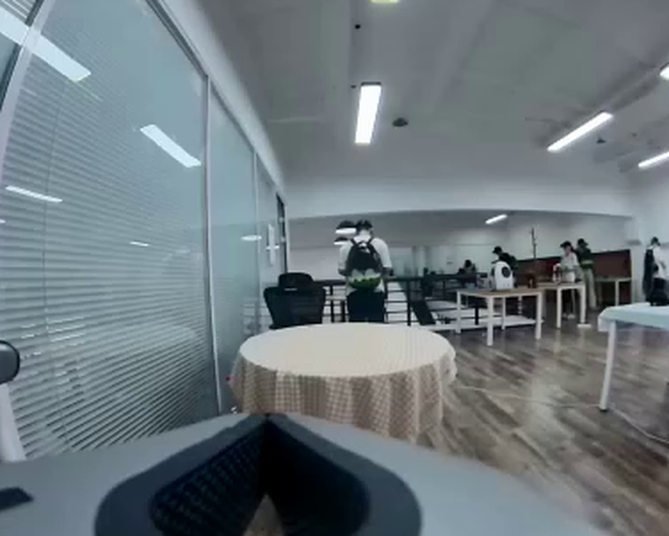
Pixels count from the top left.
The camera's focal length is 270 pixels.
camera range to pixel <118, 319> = 643mm
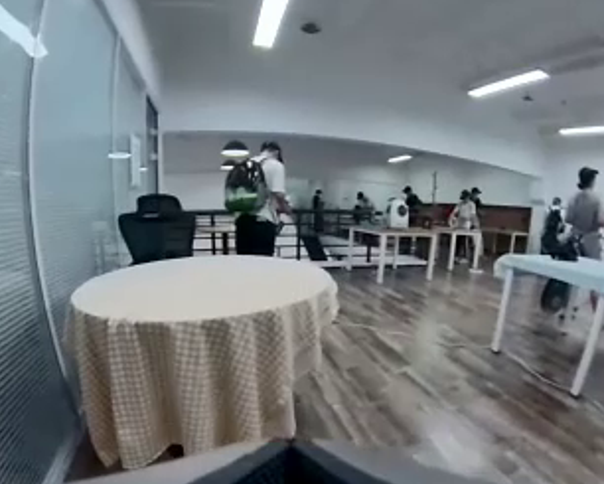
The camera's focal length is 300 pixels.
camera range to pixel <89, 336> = 714mm
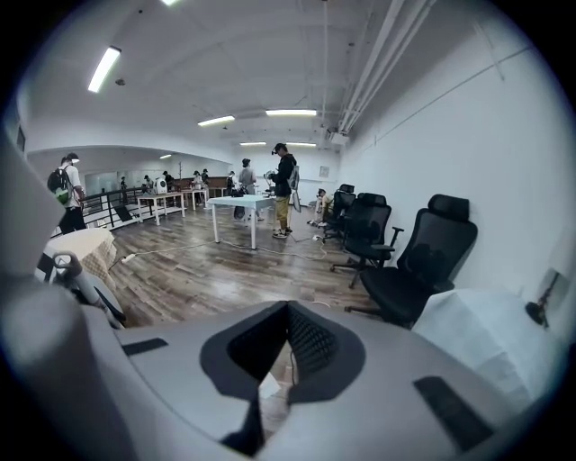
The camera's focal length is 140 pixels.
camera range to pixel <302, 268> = 1744mm
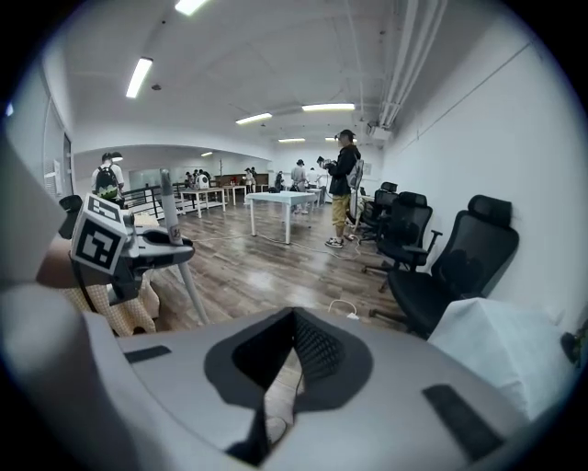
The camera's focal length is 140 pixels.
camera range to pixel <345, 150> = 1682mm
